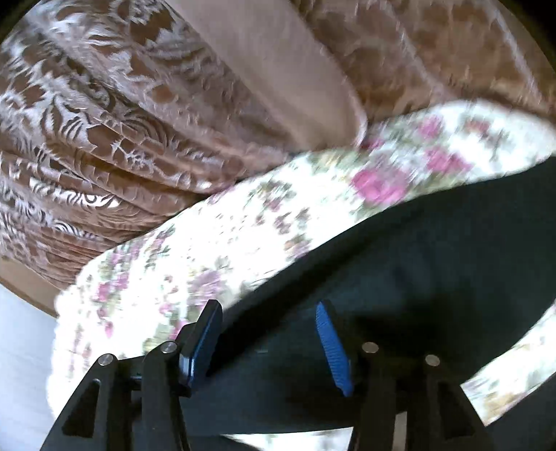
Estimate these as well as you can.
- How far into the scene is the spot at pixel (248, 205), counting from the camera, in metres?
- 0.319 m
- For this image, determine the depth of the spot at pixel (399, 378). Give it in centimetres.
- 5.4 cm
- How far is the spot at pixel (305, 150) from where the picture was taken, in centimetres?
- 33.4 cm
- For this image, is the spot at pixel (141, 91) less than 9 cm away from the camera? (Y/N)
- N
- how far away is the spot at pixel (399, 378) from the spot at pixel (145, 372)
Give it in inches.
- 3.4 in
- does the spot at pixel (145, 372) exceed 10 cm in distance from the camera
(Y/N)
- N
